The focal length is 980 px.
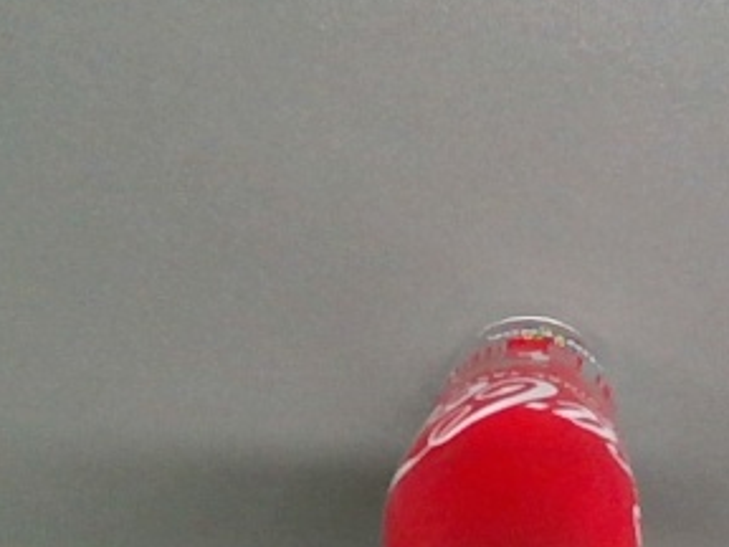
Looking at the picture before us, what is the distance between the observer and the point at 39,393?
12.57 inches

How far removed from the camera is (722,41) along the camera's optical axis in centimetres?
27.0

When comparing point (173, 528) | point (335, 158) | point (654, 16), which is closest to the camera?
point (654, 16)

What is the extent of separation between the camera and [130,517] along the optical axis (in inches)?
12.57

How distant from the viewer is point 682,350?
0.927 feet

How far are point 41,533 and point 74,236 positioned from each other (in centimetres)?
9.5

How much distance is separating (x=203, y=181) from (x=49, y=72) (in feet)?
0.17

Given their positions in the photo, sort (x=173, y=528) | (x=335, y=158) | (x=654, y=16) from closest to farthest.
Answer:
(x=654, y=16) < (x=335, y=158) < (x=173, y=528)

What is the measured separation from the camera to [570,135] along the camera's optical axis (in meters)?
0.28

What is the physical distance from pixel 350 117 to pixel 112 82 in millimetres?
69

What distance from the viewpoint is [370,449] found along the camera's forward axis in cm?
30.3

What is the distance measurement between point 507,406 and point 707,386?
12.6 centimetres

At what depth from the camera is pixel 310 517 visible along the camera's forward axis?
0.31m

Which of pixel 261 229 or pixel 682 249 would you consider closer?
pixel 682 249

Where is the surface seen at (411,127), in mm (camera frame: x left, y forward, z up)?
(-14, 289, 42)

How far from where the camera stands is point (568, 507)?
15.9 centimetres

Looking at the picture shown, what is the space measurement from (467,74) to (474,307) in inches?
2.66

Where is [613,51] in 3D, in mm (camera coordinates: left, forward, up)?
(-71, 276, 64)

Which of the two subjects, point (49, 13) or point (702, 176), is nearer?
point (702, 176)

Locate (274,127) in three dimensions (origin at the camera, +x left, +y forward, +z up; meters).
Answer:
(0.024, 0.296, 0.042)

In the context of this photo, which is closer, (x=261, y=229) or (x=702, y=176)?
(x=702, y=176)

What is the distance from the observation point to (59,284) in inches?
12.35

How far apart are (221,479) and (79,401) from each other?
49 millimetres
